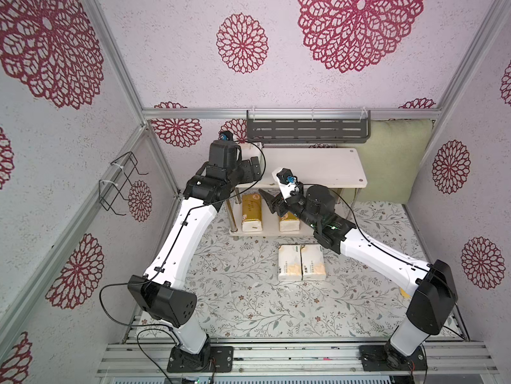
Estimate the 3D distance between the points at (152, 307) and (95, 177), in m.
0.505
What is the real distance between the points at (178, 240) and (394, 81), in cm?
93.5
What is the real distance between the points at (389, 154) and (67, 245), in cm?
111.6
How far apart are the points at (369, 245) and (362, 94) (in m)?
0.678
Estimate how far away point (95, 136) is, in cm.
73.0
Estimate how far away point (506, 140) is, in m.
0.711
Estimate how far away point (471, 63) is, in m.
0.801
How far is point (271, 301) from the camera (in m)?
0.875
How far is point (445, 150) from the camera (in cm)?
96.6
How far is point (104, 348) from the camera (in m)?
0.775
